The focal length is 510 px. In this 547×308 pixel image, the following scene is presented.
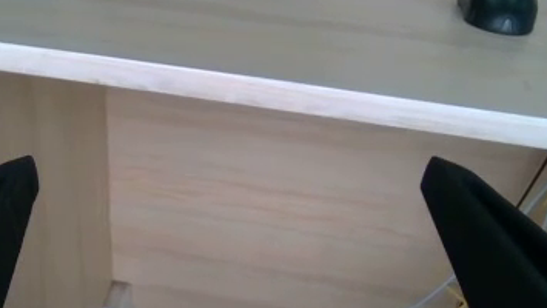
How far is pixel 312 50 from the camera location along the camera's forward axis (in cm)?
34.2

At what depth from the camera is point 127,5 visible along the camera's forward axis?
0.37 metres

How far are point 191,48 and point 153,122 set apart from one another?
0.54m

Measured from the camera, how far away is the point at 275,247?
3.226 ft

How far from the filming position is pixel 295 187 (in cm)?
90.7

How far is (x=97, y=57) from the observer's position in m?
0.28

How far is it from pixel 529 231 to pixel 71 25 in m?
0.30

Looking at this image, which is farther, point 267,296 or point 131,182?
point 267,296

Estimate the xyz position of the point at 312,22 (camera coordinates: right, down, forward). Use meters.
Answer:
(0.026, -0.098, 0.395)

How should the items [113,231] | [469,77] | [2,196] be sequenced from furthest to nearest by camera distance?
[113,231] > [469,77] > [2,196]

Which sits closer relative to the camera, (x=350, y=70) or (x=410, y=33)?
(x=350, y=70)

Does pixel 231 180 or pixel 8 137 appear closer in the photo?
pixel 8 137

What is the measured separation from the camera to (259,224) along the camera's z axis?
954 millimetres

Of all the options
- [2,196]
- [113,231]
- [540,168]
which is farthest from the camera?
[113,231]

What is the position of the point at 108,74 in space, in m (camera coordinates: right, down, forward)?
(-0.096, -0.046, 0.286)

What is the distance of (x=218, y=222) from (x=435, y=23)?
61.3 cm

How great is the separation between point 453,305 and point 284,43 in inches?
33.86

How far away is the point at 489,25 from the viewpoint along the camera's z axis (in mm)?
441

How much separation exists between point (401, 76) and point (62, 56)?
0.668 feet

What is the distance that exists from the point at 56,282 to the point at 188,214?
30.8cm

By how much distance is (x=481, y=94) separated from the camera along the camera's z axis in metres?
0.32

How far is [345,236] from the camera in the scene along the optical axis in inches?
37.97

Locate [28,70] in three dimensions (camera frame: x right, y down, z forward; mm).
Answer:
(-147, -51, 287)
